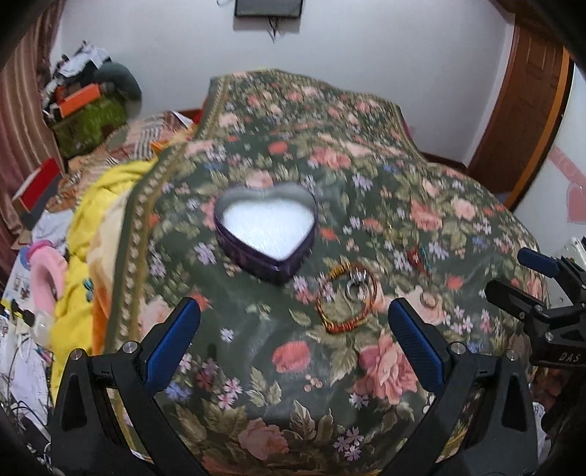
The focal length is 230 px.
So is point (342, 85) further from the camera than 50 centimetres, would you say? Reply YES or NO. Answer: YES.
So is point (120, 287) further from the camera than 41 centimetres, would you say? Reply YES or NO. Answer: NO.
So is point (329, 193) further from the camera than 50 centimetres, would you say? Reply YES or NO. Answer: NO.
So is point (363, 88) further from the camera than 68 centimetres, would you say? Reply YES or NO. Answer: YES.
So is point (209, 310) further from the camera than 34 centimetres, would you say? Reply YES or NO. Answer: NO.
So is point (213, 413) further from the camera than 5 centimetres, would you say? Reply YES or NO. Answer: YES.
